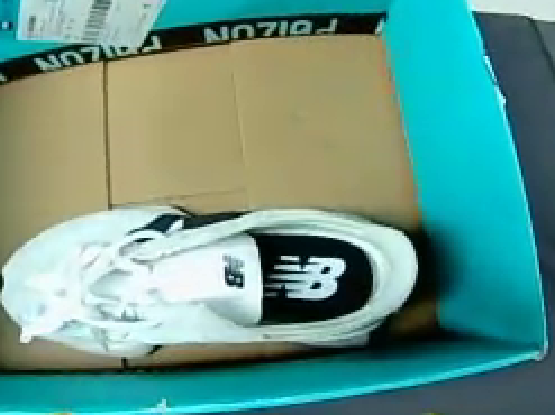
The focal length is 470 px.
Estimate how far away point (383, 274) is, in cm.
28.7
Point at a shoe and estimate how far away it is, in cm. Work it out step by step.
Location: (122, 281)
Edges: (208, 216), (208, 342)
Apparent size = 342 - 216 = 126 px
Real size ≈ 7.7 cm
Depth = focal length · real size / apparent size = 470 · 7.7 / 126 = 28.7 cm
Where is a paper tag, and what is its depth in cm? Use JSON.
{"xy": [59, 12], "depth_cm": 30.5}
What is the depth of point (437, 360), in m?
0.242
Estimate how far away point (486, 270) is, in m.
0.271
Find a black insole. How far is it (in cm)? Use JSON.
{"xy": [317, 277], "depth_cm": 31.7}
